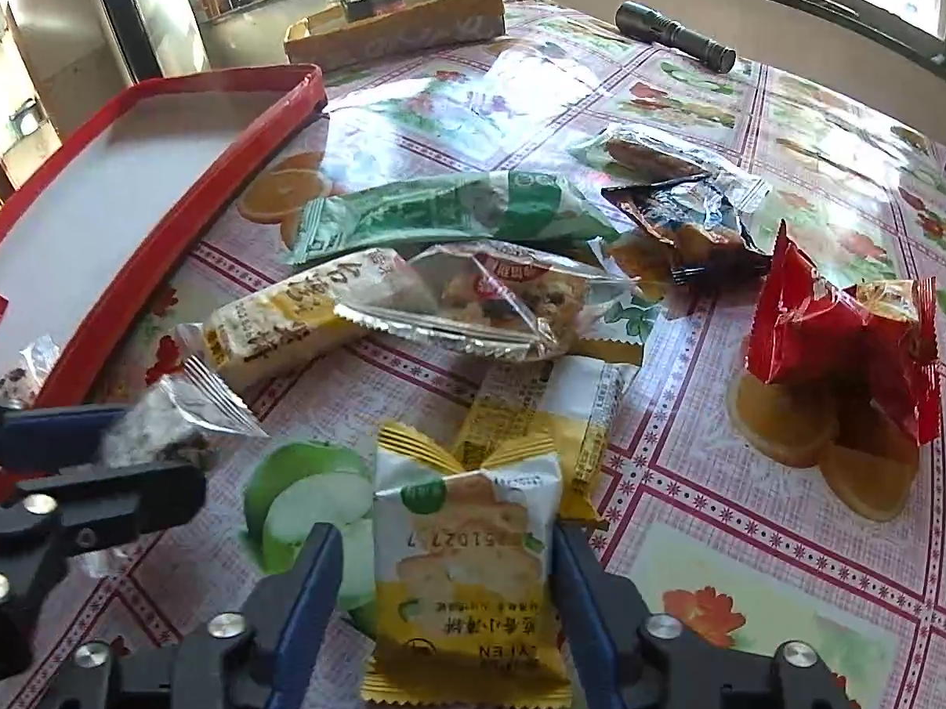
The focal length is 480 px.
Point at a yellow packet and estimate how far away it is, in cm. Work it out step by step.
Position in the image: (467, 627)
Edges: (374, 561), (548, 572)
Apparent size = sqrt((548 - 374)^2 + (572 - 561)^2) = 174 px
True size ≈ 3.9 cm
Distance from the camera = focal length * true size / apparent size = 480 * 3.9 / 174 = 10.8 cm
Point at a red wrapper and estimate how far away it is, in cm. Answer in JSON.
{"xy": [815, 330], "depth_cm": 12.0}
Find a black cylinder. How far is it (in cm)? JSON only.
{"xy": [641, 23], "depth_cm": 38.6}
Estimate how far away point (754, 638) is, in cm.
9.9
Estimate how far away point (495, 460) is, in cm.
11.4
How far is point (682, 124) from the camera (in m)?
0.262
